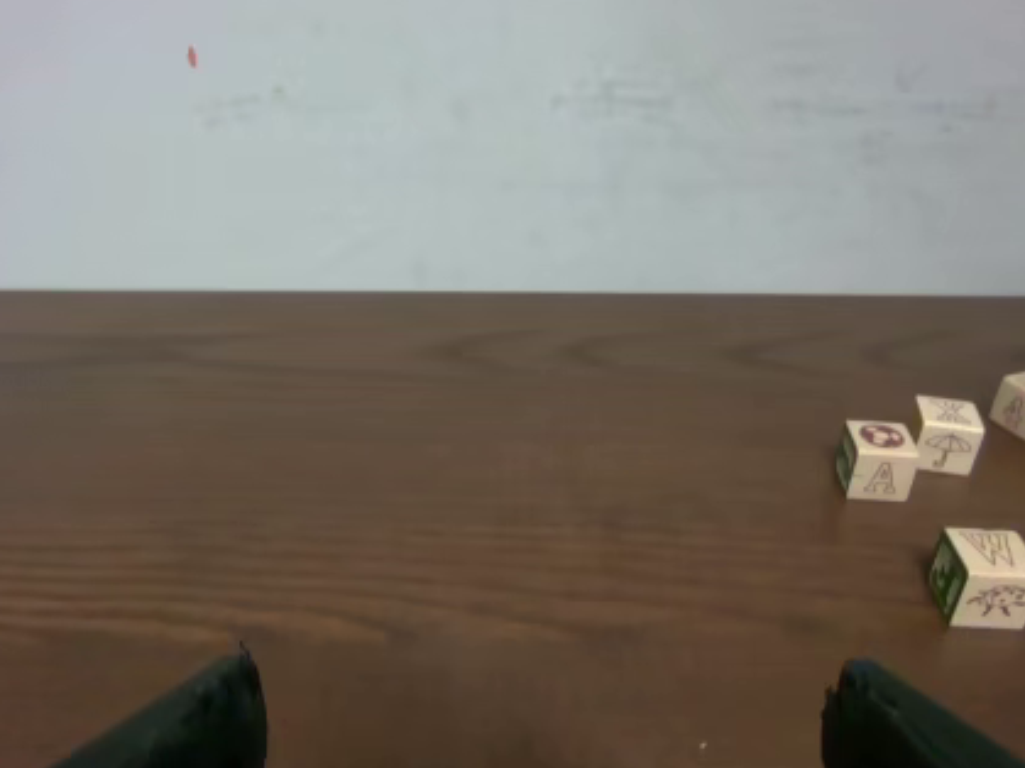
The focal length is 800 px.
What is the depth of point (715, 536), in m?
0.38
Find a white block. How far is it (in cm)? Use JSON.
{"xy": [950, 436], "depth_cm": 41.2}
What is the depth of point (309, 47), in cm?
52.3
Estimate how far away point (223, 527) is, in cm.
37.4
